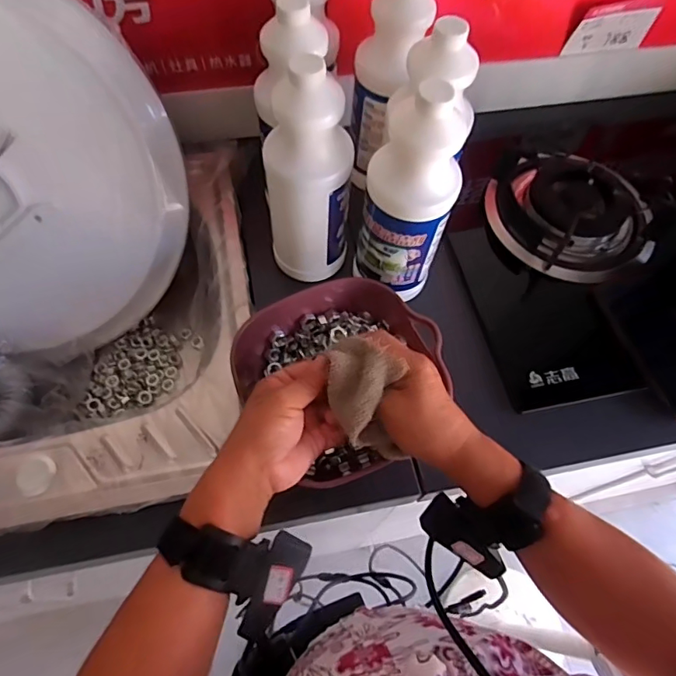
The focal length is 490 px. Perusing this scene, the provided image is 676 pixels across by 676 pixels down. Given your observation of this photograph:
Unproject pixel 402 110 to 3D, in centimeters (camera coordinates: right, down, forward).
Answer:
(5.1, -17.8, 38.6)

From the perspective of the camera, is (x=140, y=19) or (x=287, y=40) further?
(x=140, y=19)

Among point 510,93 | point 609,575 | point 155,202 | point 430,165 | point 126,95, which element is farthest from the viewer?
point 510,93

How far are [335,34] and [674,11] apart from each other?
0.48 metres

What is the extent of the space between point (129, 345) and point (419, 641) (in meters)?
0.50

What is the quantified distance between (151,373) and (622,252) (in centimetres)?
61.8

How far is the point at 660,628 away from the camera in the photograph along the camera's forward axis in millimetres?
314

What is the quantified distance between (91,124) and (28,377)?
297mm

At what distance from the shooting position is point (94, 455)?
1.507 ft

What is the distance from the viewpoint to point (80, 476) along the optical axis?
445 mm

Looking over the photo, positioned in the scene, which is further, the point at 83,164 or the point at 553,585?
the point at 83,164

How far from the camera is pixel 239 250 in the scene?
568mm

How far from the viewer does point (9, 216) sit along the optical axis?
515 millimetres

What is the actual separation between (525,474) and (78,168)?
515mm

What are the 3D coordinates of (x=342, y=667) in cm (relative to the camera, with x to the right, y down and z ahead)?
(0.3, 21.4, 32.2)

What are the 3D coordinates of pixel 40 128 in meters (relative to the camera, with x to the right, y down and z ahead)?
(-0.296, -0.208, 0.482)

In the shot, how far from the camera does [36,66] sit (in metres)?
0.46

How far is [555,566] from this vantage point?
0.35 m

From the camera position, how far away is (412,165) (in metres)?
0.40

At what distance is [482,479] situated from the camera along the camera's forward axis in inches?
13.93

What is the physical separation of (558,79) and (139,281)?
64.8 centimetres

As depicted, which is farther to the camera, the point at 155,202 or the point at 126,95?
the point at 155,202

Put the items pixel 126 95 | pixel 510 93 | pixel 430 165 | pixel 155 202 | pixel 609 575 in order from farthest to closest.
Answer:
pixel 510 93 → pixel 155 202 → pixel 126 95 → pixel 430 165 → pixel 609 575
